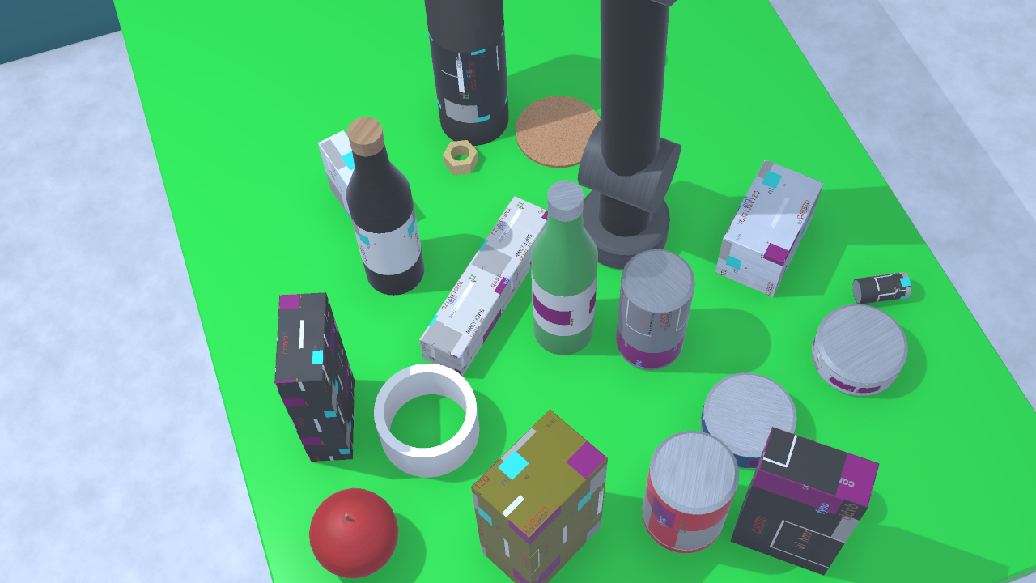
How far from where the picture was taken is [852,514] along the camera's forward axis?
36.82 inches

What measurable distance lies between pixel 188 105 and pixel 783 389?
721 mm

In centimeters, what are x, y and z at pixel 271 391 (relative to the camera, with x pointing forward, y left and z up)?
(116.9, 23.9, -9.7)

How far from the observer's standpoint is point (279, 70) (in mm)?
1371

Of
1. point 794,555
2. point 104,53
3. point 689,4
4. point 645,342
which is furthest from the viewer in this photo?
point 104,53

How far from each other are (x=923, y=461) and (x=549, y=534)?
0.385 m

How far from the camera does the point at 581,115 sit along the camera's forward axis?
1.323 meters

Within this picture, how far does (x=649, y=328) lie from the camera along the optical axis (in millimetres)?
1094

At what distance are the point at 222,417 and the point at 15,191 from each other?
2.109 feet

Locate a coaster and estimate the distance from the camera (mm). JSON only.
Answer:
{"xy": [555, 130], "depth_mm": 1313}

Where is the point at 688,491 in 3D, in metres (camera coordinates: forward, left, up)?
(0.991, -0.140, -0.164)

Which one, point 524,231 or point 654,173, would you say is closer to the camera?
point 654,173

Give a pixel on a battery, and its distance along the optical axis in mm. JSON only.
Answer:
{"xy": [881, 287], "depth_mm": 1181}

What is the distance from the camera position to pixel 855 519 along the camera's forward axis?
941 mm

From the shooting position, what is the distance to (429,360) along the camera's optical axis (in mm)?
1178

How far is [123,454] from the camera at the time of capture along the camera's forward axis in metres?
1.977

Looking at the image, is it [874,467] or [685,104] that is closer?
[874,467]

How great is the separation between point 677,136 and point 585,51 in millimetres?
156

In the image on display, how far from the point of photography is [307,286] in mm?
1227
